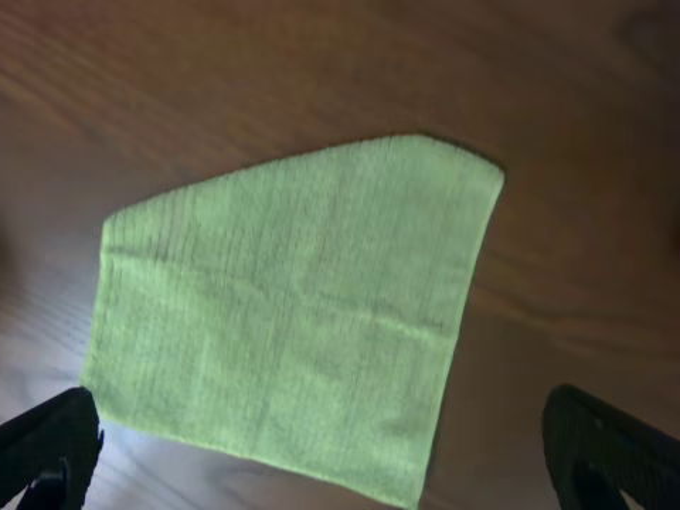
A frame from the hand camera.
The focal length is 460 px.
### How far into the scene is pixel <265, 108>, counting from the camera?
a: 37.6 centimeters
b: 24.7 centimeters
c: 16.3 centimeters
a: 37.6 centimeters

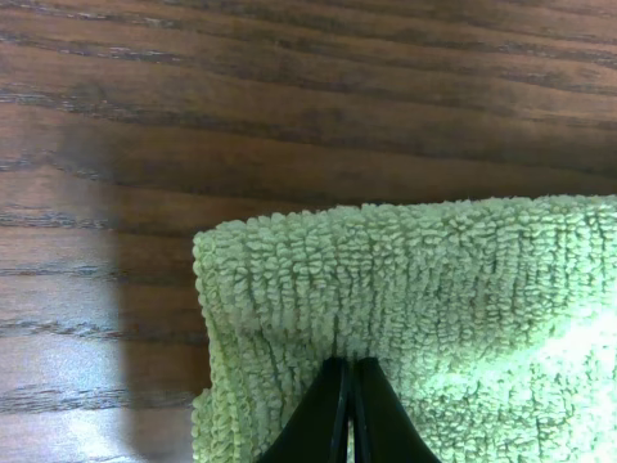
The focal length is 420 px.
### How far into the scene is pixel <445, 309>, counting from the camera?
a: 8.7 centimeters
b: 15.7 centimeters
a: 8.7 centimeters

